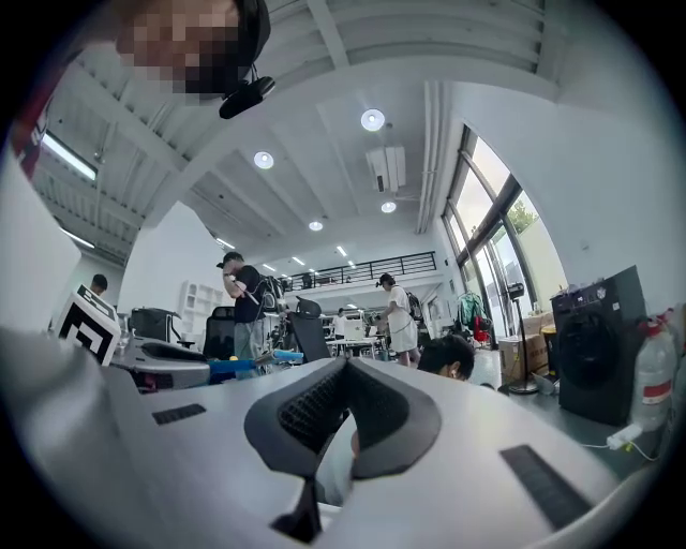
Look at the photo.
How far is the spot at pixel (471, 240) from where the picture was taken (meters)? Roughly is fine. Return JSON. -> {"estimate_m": 3.6}
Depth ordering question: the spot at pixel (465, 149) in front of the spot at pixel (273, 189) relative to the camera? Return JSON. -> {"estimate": true}
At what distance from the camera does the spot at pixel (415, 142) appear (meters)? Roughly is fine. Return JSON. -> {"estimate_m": 3.8}
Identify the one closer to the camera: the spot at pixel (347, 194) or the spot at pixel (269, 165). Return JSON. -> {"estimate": "spot at pixel (269, 165)"}
